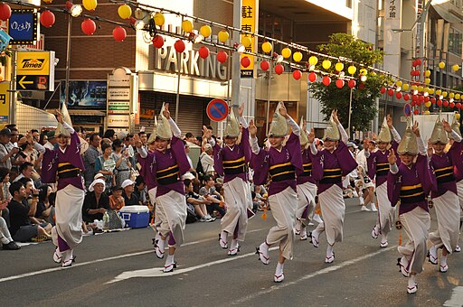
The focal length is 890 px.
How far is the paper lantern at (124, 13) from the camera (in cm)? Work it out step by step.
Edge pixels: (124, 4), (124, 19)
True size: about 30.2 cm
Size in pixels = 19 - 4 = 15 px
Depth = focal length * true size / size in pixels = 890 * 30.2 / 15 = 1791.9 cm
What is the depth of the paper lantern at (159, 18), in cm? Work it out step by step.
Edge pixels: (159, 12), (159, 26)
True size: about 29.2 cm
Size in pixels = 26 - 12 = 14 px
Depth = focal length * true size / size in pixels = 890 * 29.2 / 14 = 1856.3 cm
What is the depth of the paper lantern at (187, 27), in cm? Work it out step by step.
Edge pixels: (187, 19), (187, 33)
True size: about 31.3 cm
Size in pixels = 33 - 19 = 14 px
Depth = focal length * true size / size in pixels = 890 * 31.3 / 14 = 1989.8 cm
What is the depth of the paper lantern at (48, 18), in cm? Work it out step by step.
Edge pixels: (47, 9), (47, 27)
True size: about 33.2 cm
Size in pixels = 27 - 9 = 18 px
Depth = focal length * true size / size in pixels = 890 * 33.2 / 18 = 1641.6 cm
